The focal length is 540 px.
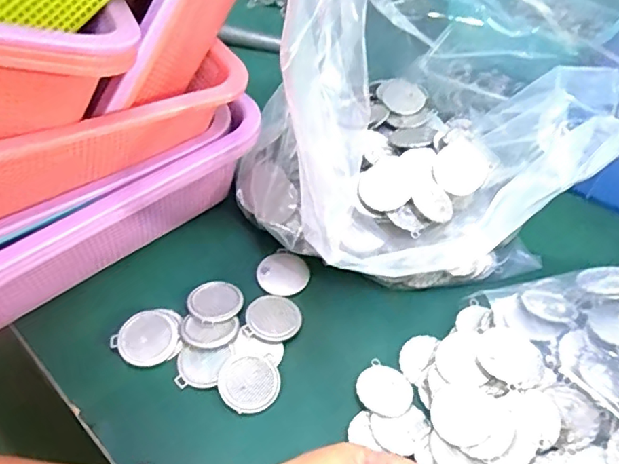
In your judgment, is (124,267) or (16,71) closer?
(16,71)

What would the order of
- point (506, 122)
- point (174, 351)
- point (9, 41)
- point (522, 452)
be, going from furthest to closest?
point (506, 122)
point (174, 351)
point (522, 452)
point (9, 41)

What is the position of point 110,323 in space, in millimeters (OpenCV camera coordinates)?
(-142, 65, 383)

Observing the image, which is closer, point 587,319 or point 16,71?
point 16,71

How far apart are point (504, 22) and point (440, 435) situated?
0.306 metres

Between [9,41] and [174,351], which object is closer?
[9,41]

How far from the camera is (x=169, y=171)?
36.7 cm

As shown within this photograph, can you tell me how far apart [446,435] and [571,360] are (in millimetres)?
93

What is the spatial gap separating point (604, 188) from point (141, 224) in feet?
1.271

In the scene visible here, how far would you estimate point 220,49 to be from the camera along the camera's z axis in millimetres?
393

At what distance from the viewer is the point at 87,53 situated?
25.1 centimetres

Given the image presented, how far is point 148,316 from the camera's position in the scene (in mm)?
383

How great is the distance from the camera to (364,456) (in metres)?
0.283

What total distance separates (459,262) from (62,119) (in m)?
0.292

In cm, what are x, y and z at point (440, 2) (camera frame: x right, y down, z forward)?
(9.4, -16.5, 38.7)

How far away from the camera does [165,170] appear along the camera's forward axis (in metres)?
0.366

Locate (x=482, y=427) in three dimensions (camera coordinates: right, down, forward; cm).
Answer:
(10.6, 12.0, 33.0)

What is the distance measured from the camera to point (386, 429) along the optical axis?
1.110 feet

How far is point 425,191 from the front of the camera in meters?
0.372

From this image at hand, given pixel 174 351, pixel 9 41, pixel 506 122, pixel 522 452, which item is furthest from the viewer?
pixel 506 122

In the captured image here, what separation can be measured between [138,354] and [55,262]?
0.082 meters

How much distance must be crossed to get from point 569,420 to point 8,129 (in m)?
0.364

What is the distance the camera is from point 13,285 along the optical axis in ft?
1.074
